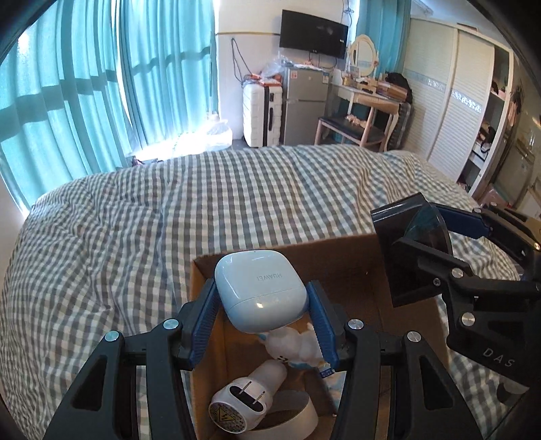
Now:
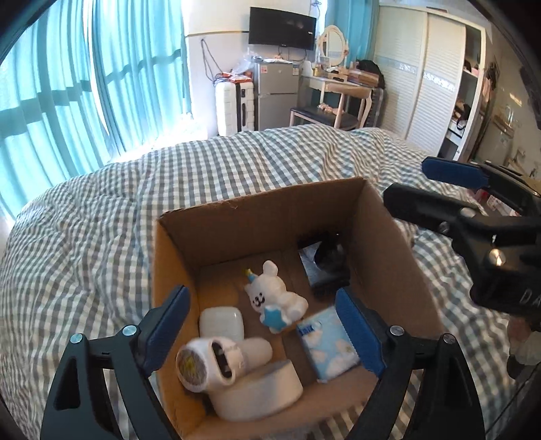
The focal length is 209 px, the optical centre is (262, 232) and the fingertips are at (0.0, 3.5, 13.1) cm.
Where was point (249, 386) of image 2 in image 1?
[274, 427]
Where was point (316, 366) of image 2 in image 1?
[333, 402]
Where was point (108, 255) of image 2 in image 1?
[129, 273]
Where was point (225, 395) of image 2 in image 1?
[251, 432]
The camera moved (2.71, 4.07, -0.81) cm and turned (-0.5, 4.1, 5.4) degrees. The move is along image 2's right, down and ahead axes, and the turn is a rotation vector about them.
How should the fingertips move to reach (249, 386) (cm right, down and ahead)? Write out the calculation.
Match in image 1: (274, 427)
Lens distortion: too large to triangulate
Depth by eye ≈ 12.3 cm
Right of the camera ≈ -0.9 cm
Down from the camera ≈ 11.4 cm
Offset = (right, down, depth) − fingertips = (-0.9, 11.4, 12.3) − (0.0, 3.5, 13.1) = (-0.9, 7.9, -0.8) cm
Between the fingers? no
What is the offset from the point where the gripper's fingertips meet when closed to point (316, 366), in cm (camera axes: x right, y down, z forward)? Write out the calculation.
Match in image 1: (333, 402)
Lens distortion: too large to triangulate
Depth by eye ≈ 17.8 cm
Right of the camera ≈ 5.6 cm
Down from the camera ≈ 13.8 cm
Offset = (right, down, depth) − fingertips = (5.6, 13.8, 17.8) − (0.0, 3.5, 13.1) = (5.6, 10.3, 4.7) cm
Between the fingers? no
